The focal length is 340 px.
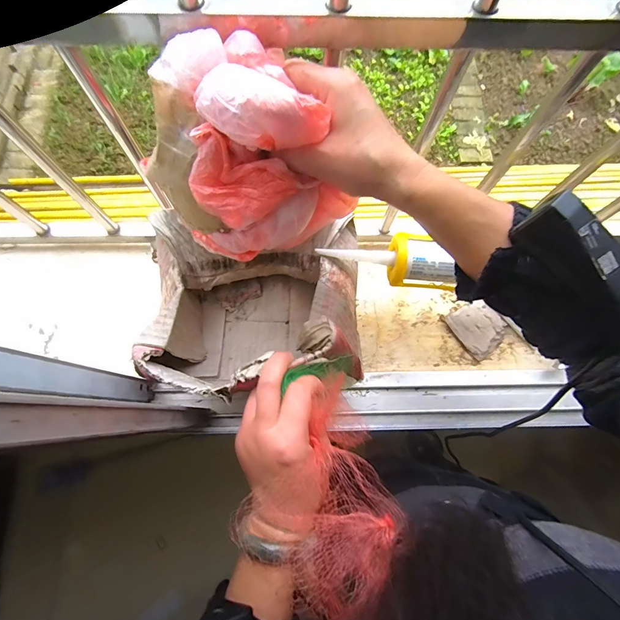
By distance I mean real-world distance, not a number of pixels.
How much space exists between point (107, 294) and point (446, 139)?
2.682 meters

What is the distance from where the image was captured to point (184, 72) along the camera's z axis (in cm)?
22.0

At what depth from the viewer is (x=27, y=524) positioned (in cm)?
138.5

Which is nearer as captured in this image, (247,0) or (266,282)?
(247,0)

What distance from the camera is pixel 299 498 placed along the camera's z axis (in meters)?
0.260

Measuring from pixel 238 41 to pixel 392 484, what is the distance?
0.595 meters

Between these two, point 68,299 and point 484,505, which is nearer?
point 484,505

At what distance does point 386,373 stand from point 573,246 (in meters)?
0.274

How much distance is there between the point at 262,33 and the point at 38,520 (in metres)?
1.944

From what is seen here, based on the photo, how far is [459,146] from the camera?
251.7 cm

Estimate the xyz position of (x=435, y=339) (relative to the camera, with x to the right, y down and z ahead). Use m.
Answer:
(0.175, 0.041, 0.476)

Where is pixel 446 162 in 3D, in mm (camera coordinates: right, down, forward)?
(1014, -1085, 2555)

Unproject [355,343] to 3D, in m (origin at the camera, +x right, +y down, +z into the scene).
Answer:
(0.056, 0.042, 0.422)

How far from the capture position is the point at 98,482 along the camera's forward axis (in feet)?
5.661

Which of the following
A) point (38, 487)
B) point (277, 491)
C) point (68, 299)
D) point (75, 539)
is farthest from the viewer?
point (75, 539)

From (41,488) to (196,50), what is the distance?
6.152 feet

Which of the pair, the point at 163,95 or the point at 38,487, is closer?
the point at 163,95

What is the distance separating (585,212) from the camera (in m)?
0.195

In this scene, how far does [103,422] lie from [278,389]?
13.1 centimetres

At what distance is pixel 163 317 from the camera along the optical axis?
1.190 feet

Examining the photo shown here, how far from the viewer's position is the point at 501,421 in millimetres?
398

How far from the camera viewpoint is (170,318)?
363mm

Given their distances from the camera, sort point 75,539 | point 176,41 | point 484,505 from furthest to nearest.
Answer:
point 75,539
point 484,505
point 176,41
